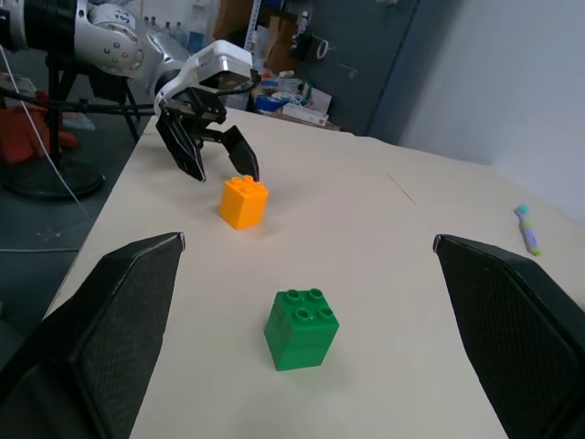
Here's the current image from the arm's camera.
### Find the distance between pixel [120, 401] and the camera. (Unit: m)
about 0.063m

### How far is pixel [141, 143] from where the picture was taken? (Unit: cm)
about 44.5cm

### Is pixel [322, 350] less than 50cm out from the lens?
yes

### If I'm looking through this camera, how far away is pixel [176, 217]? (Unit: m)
about 0.332m

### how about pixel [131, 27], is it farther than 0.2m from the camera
yes

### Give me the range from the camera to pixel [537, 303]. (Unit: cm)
about 6.3cm

